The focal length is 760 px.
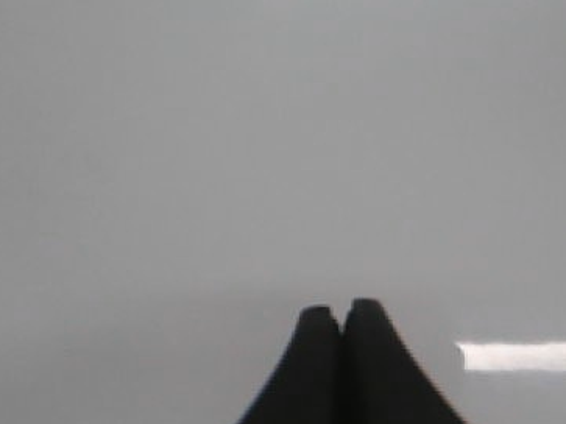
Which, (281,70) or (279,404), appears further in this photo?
(281,70)

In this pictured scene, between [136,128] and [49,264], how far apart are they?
51 mm

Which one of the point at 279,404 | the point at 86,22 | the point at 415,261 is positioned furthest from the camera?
the point at 86,22

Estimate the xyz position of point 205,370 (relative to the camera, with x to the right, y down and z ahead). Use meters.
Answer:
(-0.024, 0.049, 0.244)

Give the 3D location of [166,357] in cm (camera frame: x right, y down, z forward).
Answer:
(-3.6, 4.5, 24.6)

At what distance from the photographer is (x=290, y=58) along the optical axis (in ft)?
0.823

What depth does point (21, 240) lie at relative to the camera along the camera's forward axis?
25.7 cm

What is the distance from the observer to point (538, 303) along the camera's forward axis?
0.230 m

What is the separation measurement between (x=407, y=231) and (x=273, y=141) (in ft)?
0.172

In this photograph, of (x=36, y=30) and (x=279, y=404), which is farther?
(x=36, y=30)

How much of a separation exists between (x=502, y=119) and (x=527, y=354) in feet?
0.238

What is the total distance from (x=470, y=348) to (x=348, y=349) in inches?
5.62

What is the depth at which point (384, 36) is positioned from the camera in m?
0.246

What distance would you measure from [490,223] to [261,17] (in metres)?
0.102

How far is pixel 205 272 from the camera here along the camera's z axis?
0.247 meters

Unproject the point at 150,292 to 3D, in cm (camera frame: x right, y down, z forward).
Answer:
(-4.2, 2.5, 24.8)

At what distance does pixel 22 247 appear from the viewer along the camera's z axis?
10.12 inches

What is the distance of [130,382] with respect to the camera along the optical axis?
247 millimetres

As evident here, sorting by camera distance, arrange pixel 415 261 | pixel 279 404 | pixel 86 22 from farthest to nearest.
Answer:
pixel 86 22 > pixel 415 261 > pixel 279 404

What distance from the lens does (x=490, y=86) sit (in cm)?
23.8

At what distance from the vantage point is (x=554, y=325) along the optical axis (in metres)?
0.228

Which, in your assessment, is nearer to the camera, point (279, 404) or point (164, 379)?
point (279, 404)
